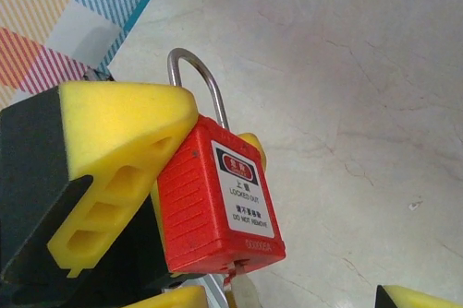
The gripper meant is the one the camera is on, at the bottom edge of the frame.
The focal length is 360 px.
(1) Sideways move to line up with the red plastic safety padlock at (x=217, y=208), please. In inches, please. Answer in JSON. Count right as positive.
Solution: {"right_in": -0.8}
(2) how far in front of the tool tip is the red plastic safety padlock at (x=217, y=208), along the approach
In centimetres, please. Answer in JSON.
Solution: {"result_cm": 1.8}
